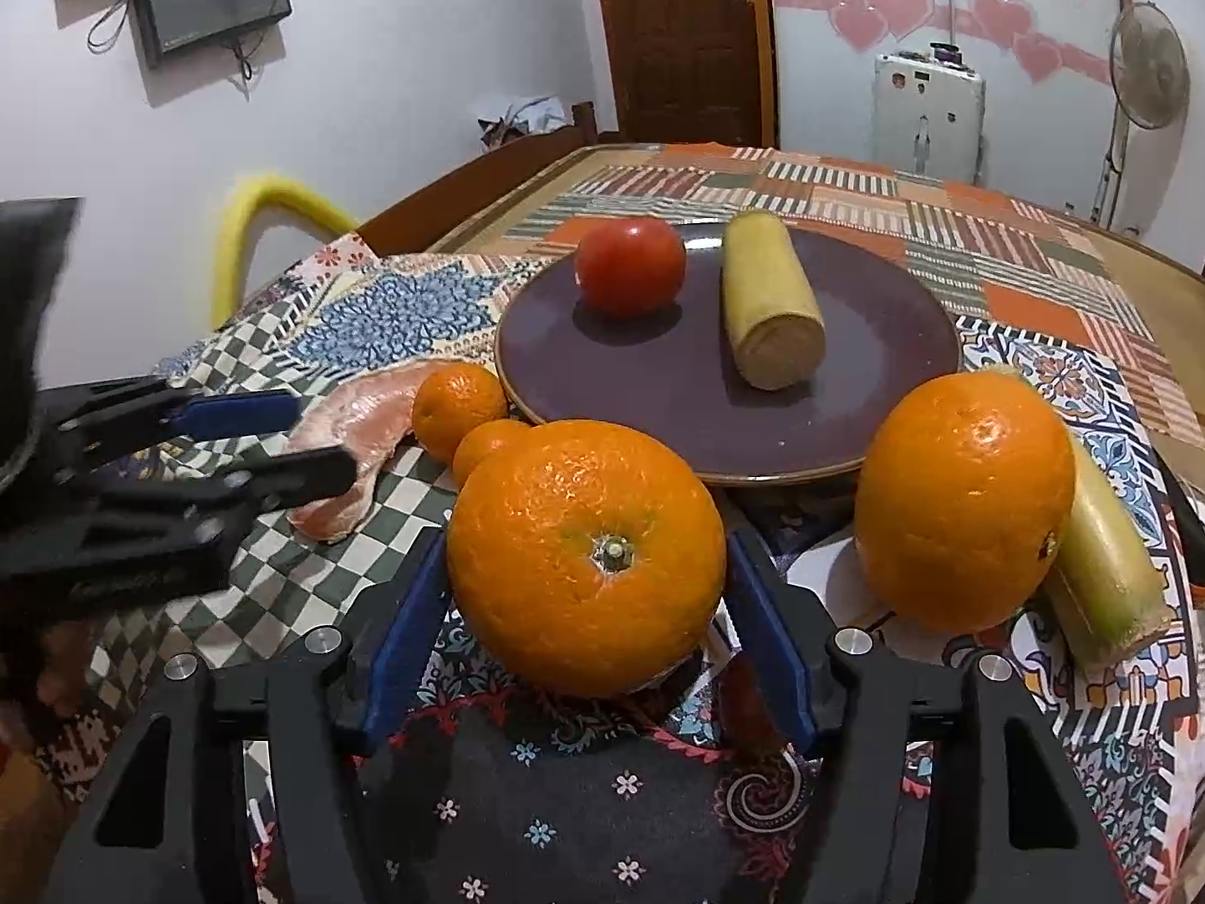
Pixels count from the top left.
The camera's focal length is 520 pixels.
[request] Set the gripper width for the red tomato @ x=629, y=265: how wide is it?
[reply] 1.9 inches
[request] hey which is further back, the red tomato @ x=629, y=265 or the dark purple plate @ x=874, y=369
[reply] The red tomato
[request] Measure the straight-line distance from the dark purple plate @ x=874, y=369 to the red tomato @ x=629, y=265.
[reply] 4.2 inches
